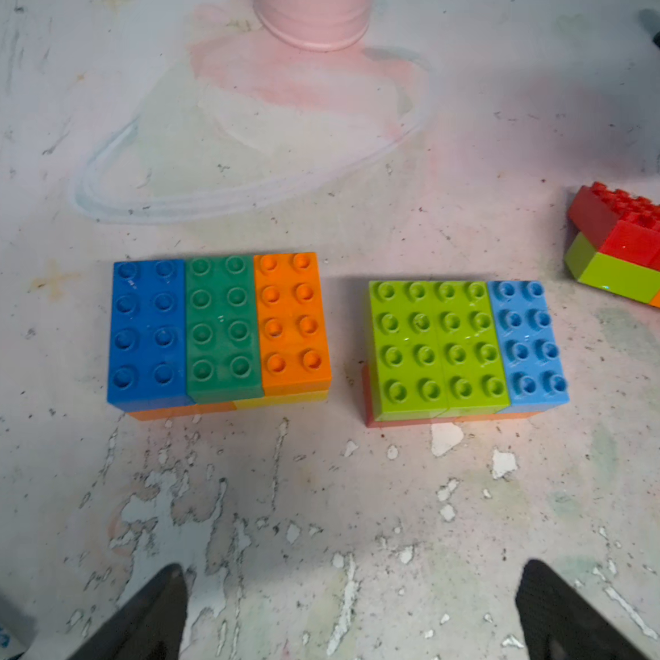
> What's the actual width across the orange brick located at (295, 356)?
About 3.0 cm, judging by the image.
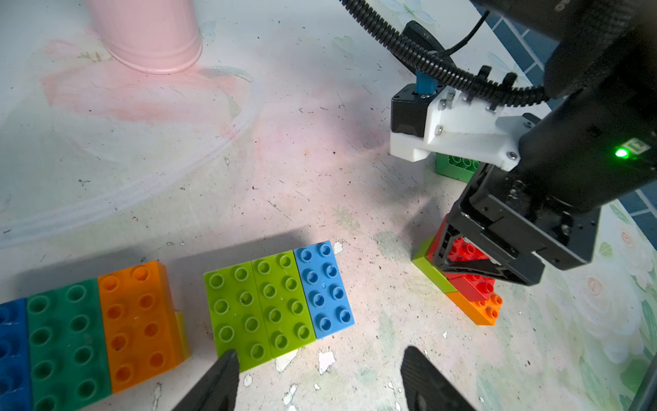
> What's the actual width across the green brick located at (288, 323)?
About 3.1 cm, judging by the image.
